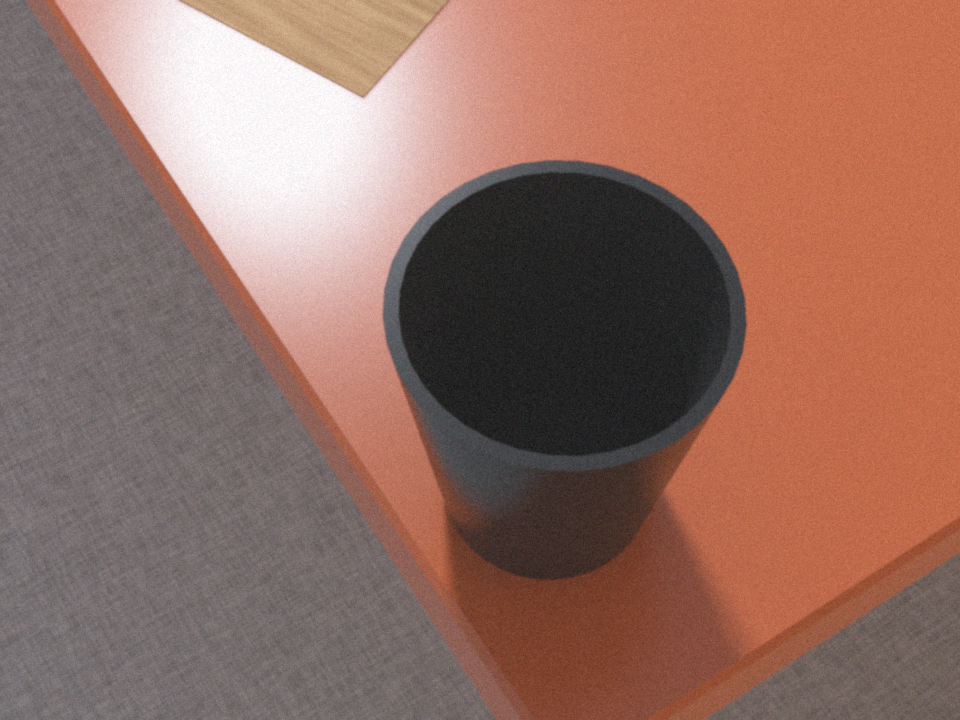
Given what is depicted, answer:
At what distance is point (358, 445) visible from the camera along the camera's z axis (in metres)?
0.37

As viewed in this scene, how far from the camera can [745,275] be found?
0.40 meters

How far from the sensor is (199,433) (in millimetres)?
1120

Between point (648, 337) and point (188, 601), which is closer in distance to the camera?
point (648, 337)

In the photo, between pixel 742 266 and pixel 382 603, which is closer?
pixel 742 266

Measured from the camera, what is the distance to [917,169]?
1.356 ft

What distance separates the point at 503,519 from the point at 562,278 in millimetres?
56

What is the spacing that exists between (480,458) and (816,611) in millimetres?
106

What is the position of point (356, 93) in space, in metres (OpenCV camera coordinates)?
(-0.033, -0.071, 0.424)

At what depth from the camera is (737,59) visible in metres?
0.43

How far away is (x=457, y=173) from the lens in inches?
16.20

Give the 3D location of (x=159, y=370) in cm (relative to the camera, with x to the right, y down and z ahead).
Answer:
(-23.2, 0.8, 114.5)

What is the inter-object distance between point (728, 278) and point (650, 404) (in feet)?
0.18

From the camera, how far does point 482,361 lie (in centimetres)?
35.6

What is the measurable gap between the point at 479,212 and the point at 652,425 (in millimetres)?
68

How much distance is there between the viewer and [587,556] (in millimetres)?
342

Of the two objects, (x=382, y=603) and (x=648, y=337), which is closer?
(x=648, y=337)
